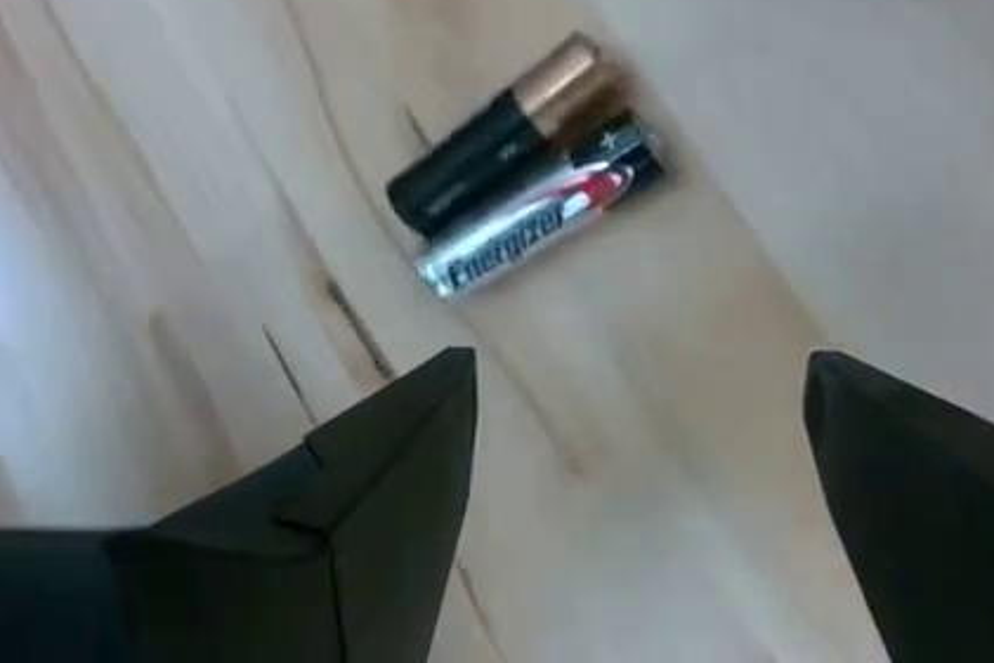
Prompt: Compute the displacement from the fingertips to the Duracell battery at <494, 152> in the end-effector frame.
(a) 0.024 m right, 0.024 m down, 0.038 m forward (b) 0.024 m left, 0.024 m up, 0.038 m forward (c) 0.024 m right, 0.024 m up, 0.038 m forward (d) 0.024 m left, 0.024 m down, 0.038 m forward
Response: (b) 0.024 m left, 0.024 m up, 0.038 m forward

